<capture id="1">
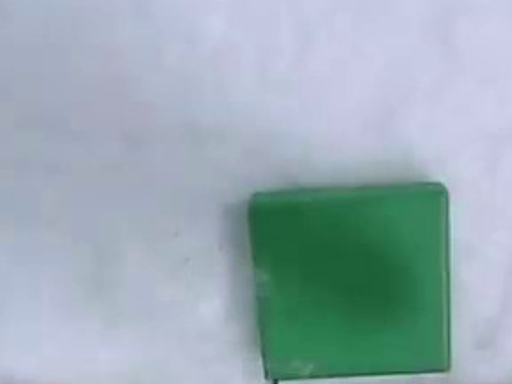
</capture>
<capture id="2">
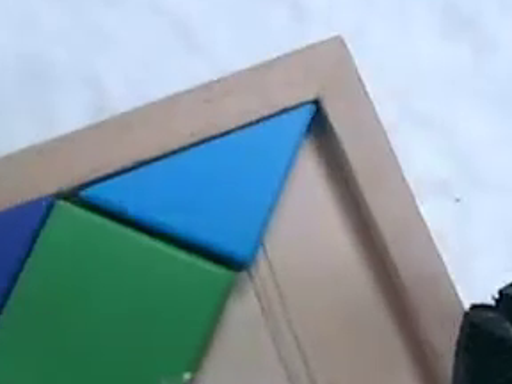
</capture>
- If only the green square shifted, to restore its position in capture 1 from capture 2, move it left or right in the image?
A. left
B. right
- B
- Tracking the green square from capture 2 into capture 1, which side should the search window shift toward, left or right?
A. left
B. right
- B
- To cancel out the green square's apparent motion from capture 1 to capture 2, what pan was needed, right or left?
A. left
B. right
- A
